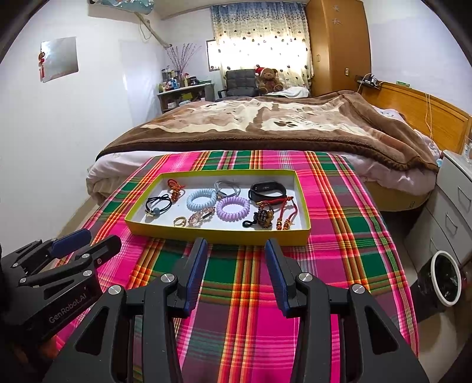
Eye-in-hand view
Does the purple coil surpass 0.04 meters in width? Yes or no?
Yes.
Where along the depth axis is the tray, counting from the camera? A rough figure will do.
0.23 meters.
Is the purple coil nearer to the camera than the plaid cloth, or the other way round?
The plaid cloth.
